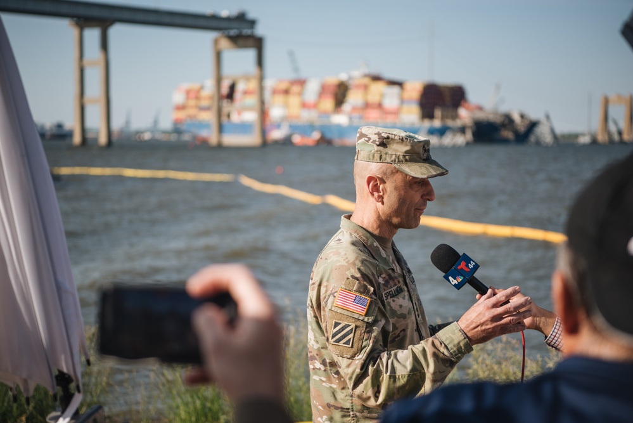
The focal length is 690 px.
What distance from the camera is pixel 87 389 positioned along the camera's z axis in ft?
17.7

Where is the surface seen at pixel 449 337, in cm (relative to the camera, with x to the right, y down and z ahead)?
(46, 44, 241)

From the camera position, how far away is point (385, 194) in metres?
2.90

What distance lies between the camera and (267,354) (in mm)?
1036

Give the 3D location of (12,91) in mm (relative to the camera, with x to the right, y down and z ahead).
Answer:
(-1468, -578, 3350)

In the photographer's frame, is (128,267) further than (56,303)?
Yes

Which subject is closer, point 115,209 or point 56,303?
point 56,303

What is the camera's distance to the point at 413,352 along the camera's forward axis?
2.41 metres

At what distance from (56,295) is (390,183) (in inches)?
69.3

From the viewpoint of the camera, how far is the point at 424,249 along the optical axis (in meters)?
16.7

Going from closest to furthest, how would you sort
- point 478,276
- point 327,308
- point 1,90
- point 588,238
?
point 588,238
point 327,308
point 1,90
point 478,276

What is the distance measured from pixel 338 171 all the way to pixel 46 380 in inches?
1957

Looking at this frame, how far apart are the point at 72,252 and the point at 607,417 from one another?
16781mm

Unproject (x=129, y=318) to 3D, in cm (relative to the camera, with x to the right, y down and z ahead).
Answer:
(-31, 18, 113)

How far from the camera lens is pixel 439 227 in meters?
20.5

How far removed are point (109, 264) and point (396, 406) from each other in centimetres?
1436

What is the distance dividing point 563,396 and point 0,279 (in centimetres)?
299

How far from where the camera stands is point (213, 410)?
15.8ft

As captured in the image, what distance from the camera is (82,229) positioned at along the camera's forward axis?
20.5m

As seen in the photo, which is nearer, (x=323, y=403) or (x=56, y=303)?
(x=323, y=403)

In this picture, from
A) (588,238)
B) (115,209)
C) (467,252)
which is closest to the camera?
(588,238)

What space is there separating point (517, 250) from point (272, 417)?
16.3m

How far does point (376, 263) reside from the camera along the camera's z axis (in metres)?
2.68
